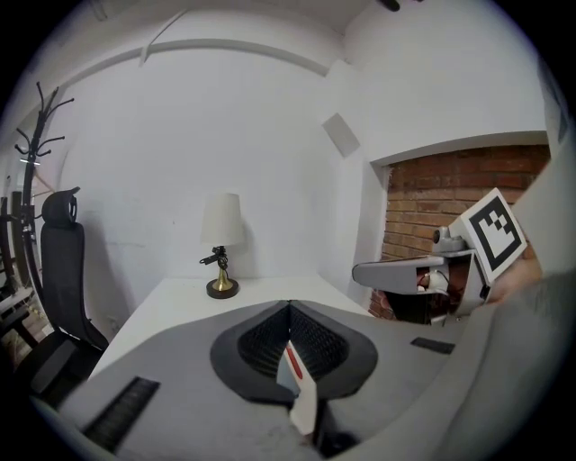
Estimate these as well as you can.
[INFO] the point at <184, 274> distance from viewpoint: 0.540 meters
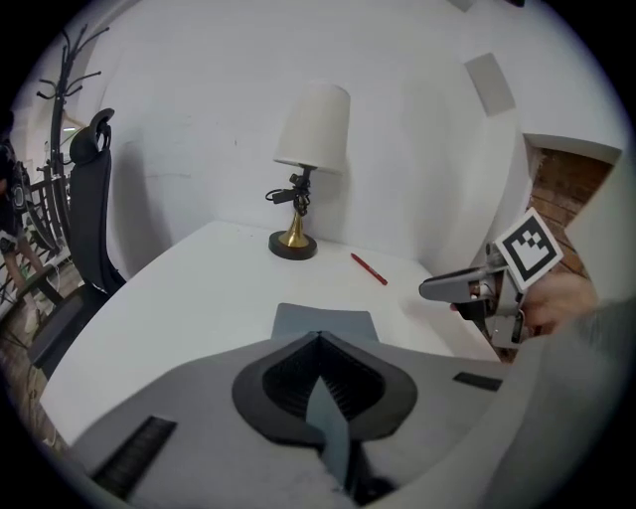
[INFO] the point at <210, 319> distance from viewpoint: 0.176 meters
